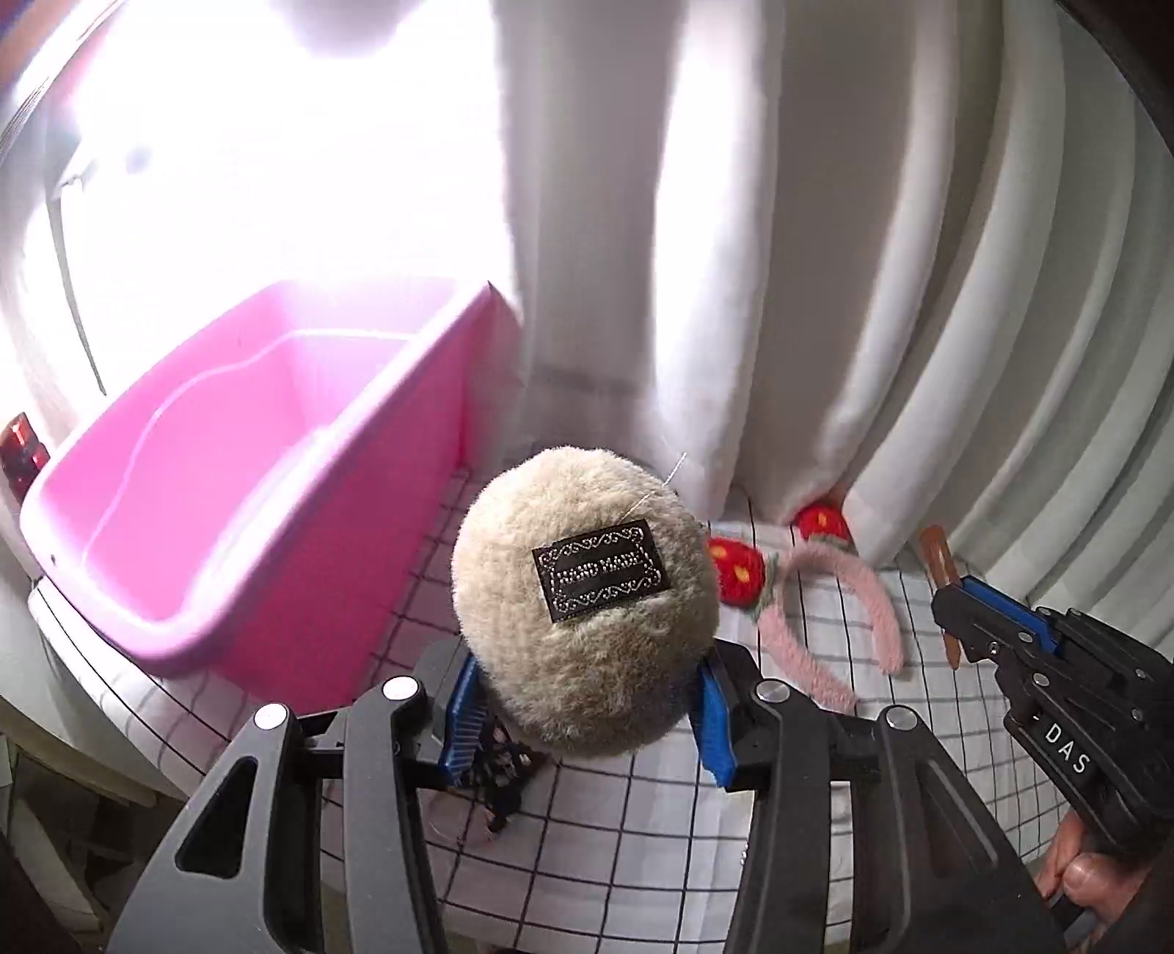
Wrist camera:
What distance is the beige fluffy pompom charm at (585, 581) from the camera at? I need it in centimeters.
9 centimeters
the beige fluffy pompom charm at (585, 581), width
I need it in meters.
0.05 meters
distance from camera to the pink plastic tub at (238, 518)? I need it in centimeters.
34 centimeters
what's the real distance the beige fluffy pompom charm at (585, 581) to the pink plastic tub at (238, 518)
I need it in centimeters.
42 centimeters
